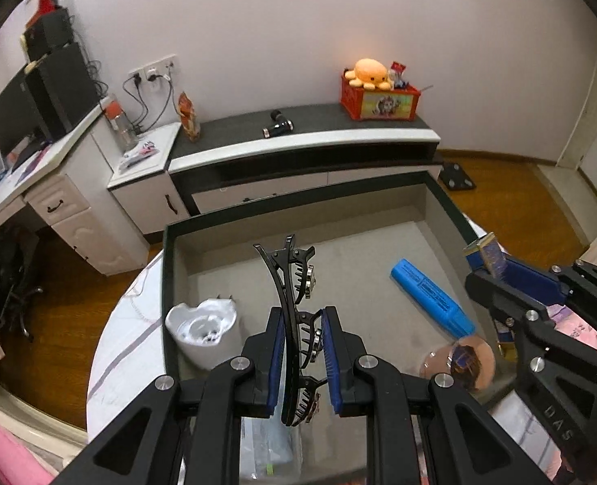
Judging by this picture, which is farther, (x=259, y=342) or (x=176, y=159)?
(x=176, y=159)

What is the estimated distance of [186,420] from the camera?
0.062 meters

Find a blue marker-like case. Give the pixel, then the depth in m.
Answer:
(432, 298), 0.203 m

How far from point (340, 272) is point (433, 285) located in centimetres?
9.3

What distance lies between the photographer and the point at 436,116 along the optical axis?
1.230 meters

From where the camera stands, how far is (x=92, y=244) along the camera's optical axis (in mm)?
848

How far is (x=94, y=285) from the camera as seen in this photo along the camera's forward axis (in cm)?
103.6

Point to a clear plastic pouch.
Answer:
[272, 446]

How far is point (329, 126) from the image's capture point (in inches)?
38.20

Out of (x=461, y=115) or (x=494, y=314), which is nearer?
(x=494, y=314)

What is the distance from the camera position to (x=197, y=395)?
0.066 meters

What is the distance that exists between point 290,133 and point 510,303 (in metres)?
0.989

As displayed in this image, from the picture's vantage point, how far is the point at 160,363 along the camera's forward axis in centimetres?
19.3

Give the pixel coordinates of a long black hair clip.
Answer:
(284, 275)

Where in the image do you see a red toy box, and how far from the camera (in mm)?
[377, 101], 930 mm

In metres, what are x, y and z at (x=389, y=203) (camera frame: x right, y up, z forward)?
(0.101, 0.044, 0.265)

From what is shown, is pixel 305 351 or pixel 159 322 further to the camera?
pixel 159 322

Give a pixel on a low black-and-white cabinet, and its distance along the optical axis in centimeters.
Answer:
[306, 145], 90.1 centimeters

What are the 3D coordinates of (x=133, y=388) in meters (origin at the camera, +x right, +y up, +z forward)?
(-0.163, -0.142, 0.175)

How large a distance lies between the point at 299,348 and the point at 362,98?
3.548 feet

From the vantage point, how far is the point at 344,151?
0.961 m

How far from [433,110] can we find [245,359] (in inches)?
64.09

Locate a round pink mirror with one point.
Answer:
(466,363)
